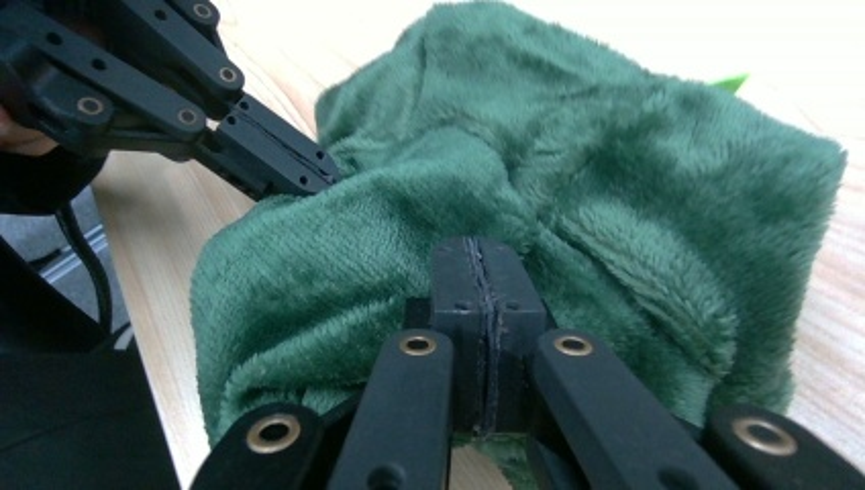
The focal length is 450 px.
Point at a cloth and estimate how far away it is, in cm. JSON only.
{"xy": [615, 184], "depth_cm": 11.4}
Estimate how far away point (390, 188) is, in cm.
9.5
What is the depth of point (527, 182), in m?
0.119
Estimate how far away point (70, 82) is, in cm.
11.3
